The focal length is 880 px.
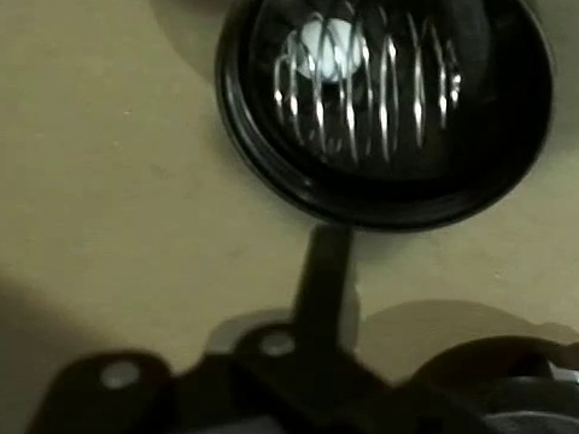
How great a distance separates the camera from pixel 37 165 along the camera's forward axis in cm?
34.5

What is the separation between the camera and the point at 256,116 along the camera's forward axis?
0.263 metres

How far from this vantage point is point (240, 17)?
9.58 inches

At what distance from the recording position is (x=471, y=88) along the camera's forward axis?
0.254m

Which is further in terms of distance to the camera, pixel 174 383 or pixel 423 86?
pixel 423 86

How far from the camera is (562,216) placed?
1.035 feet

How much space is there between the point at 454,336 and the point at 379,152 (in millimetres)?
122

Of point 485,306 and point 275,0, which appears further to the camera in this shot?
point 485,306

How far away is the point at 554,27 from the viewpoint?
27.3 cm

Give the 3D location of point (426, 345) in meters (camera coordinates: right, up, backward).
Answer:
(0.057, -0.053, -0.366)

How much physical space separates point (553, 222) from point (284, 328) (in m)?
0.222

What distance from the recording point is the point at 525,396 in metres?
0.325

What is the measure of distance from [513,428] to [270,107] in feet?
0.516

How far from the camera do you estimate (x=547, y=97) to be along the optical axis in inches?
9.27

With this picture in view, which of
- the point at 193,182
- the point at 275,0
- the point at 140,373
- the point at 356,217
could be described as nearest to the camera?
the point at 140,373

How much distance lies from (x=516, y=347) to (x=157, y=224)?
0.151 meters

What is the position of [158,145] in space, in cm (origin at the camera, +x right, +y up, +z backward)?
(-4.6, 2.6, -33.0)
